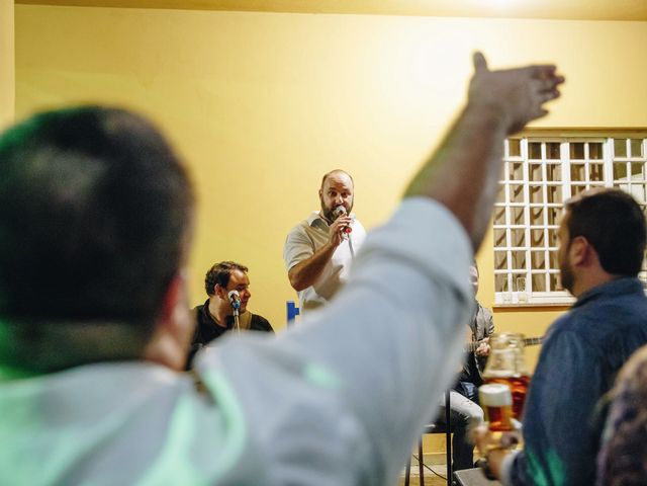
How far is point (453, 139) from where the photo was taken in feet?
1.74

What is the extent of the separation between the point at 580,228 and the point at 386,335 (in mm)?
1705

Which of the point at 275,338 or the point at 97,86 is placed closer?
the point at 275,338

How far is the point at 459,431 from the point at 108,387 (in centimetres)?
387

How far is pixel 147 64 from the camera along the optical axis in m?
5.11

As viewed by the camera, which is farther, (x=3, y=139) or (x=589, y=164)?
(x=589, y=164)

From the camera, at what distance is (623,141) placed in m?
5.63

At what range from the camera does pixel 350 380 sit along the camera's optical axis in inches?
15.9

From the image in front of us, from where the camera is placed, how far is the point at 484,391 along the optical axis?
1.61 metres

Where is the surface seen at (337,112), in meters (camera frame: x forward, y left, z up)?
(5.19, -0.11, 1.01)

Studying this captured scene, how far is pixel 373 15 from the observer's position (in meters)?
5.29

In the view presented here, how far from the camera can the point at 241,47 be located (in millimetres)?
5168

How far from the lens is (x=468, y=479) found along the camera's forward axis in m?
2.55

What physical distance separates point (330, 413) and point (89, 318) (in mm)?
167

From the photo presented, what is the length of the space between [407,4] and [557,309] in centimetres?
266

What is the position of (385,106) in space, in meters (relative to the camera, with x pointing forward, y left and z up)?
(5.23, -0.49, 1.06)

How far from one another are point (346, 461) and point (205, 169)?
15.9 ft

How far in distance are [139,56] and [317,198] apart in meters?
1.74

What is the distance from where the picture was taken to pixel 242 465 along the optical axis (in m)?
0.37

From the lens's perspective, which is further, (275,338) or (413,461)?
(413,461)

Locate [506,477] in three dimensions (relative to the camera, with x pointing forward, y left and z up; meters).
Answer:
(1.67, -0.46, -0.58)
